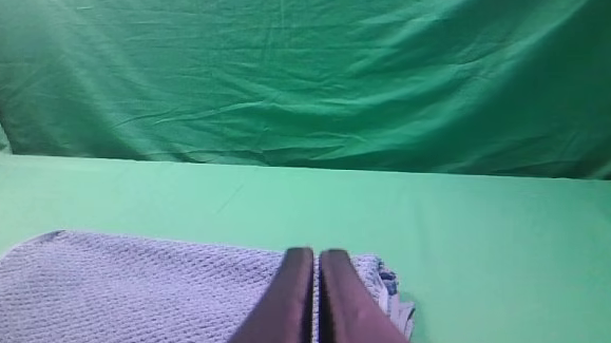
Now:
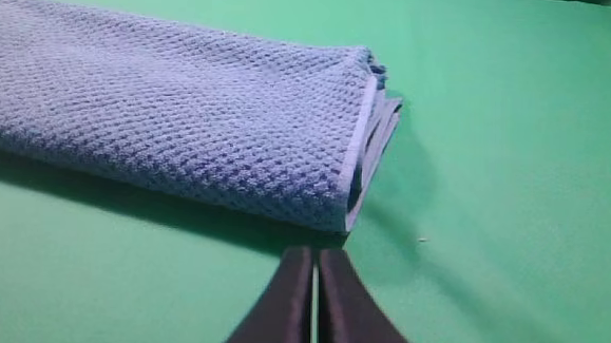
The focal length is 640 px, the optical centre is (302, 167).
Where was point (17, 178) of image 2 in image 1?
out of view
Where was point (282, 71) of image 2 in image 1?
hidden
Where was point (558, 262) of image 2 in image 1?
out of view
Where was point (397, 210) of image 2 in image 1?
out of view
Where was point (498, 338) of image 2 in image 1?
out of view
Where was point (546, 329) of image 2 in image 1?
out of view
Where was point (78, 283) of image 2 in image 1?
out of view
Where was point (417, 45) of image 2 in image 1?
[419, 235]
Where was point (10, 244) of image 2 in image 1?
out of view
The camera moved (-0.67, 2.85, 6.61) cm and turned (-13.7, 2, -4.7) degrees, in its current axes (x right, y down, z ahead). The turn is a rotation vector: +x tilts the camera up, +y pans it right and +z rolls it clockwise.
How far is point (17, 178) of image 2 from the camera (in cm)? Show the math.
In image 1: out of view, so can't triangulate
Estimated depth ≈ 37.2 cm
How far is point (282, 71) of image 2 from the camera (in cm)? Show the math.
In image 1: hidden, so can't triangulate
Estimated depth ≈ 41.6 cm
